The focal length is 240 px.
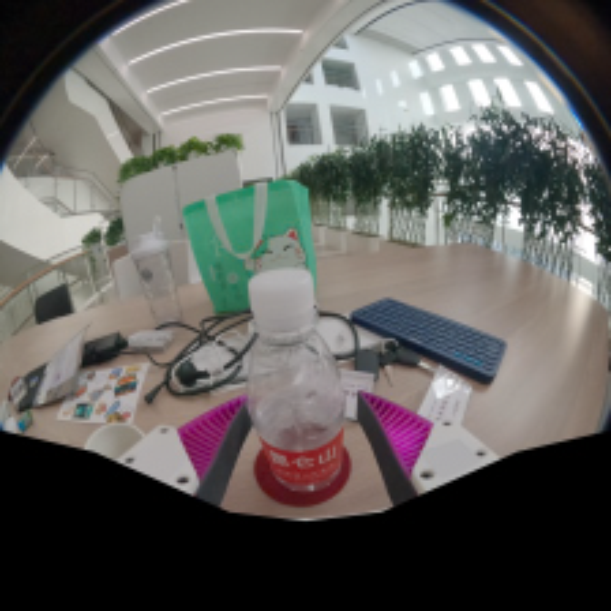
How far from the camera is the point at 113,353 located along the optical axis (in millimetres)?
353

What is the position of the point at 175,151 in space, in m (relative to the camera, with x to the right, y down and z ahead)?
(-1.600, -1.865, 2.108)

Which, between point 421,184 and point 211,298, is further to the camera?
point 421,184

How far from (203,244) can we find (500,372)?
58.7cm

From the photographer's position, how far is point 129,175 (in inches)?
75.27

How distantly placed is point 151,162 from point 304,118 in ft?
13.512

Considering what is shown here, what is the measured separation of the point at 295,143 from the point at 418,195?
3949 millimetres

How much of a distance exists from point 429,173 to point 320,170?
2324 mm

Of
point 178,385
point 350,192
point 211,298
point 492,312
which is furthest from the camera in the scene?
point 350,192

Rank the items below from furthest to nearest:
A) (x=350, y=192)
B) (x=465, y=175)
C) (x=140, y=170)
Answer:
(x=350, y=192), (x=140, y=170), (x=465, y=175)

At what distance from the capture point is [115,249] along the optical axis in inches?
86.93

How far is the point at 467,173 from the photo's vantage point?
158.8cm

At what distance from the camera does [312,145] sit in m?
4.793

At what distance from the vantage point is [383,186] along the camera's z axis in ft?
8.840

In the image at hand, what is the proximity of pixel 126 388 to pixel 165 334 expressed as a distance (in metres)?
0.147

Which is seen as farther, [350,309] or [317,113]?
[317,113]

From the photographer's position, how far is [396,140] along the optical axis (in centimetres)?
214.7

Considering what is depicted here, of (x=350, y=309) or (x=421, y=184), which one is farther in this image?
(x=421, y=184)

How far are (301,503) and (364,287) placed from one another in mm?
458

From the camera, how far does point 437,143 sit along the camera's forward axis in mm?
1722

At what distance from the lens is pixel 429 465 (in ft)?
0.206

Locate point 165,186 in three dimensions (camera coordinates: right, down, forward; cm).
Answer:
(-163.1, -134.8, 212.3)

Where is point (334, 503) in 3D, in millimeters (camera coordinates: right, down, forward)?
(22, 165, 143)
